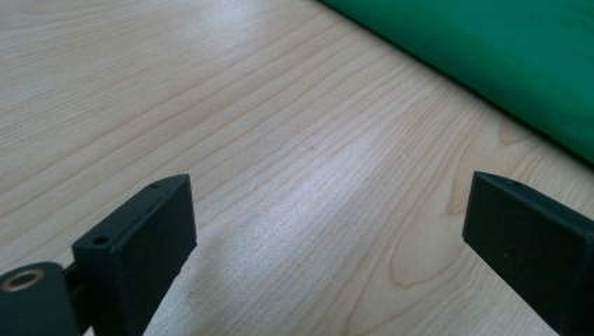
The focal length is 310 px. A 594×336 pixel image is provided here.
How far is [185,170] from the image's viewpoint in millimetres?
134

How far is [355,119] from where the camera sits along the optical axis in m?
0.157

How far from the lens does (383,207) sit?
0.135m

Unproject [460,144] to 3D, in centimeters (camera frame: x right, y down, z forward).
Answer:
(8.4, -1.2, 15.6)

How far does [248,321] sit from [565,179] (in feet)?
0.545

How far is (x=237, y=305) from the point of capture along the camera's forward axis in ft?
0.365

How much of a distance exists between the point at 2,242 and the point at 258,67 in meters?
0.133

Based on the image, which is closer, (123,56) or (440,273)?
(440,273)

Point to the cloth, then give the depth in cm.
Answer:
(489, 56), 16.0 cm

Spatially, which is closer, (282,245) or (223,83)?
(282,245)

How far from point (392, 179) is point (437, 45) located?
86 millimetres

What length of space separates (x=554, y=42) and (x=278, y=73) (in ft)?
0.574

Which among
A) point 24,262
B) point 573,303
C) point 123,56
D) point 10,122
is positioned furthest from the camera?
point 123,56

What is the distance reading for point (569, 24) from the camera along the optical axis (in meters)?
0.201

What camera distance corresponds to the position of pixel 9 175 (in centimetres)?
12.5

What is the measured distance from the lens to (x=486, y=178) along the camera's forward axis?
0.085 meters

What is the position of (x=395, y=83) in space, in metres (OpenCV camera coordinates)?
(0.056, -0.048, 0.172)

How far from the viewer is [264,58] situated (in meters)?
0.171
